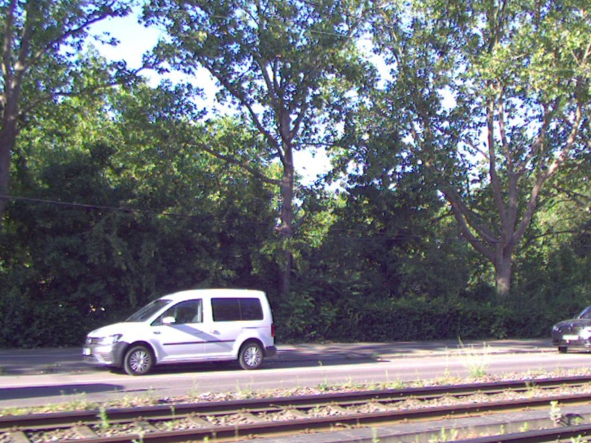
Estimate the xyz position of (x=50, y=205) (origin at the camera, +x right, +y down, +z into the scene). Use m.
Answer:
(-7.35, -0.44, 20.61)

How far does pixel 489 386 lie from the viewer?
34.8ft

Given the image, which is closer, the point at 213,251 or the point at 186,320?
the point at 186,320

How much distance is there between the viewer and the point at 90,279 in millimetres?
19503

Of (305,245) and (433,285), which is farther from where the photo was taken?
(433,285)

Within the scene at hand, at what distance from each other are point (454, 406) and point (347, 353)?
11.0 metres

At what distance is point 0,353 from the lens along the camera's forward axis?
52.8ft

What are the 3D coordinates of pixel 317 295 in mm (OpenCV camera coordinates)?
(763, 2469, 23462)

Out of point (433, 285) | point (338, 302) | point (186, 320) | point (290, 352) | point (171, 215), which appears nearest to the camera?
point (186, 320)

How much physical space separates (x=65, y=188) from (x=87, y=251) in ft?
8.48

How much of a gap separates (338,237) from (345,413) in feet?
61.6

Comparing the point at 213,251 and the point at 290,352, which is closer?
the point at 290,352

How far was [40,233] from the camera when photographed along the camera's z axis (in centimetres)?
2108

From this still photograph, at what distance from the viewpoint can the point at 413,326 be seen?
2555cm

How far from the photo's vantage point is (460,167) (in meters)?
32.4

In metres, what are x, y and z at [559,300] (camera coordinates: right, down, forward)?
(11.97, 3.45, 30.74)

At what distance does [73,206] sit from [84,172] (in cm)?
101

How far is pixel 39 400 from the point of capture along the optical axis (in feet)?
27.5

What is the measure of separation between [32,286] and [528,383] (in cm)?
1439

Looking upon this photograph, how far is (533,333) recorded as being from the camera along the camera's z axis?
28210 mm

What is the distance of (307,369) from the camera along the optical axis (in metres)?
14.4

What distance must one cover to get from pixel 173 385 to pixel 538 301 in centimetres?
2257

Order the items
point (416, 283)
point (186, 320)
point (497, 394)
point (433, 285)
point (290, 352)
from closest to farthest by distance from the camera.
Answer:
1. point (497, 394)
2. point (186, 320)
3. point (290, 352)
4. point (433, 285)
5. point (416, 283)
